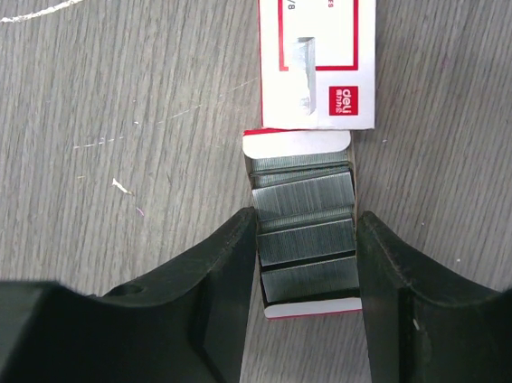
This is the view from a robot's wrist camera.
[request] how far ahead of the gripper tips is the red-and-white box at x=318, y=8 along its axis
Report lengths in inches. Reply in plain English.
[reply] The approach depth from the fingertips to the red-and-white box at x=318, y=8 is about 1.7 in.
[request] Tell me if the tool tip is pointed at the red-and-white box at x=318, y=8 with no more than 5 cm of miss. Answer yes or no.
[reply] no
